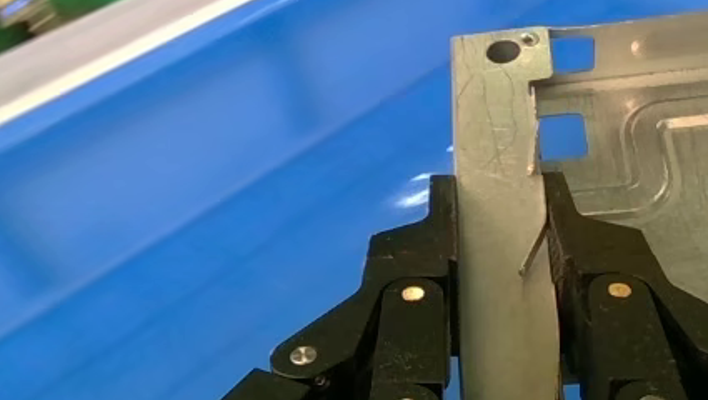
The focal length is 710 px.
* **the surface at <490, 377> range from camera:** 13.4 cm
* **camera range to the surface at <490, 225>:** 15.2 cm
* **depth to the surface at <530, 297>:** 14.1 cm
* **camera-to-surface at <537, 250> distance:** 14.7 cm
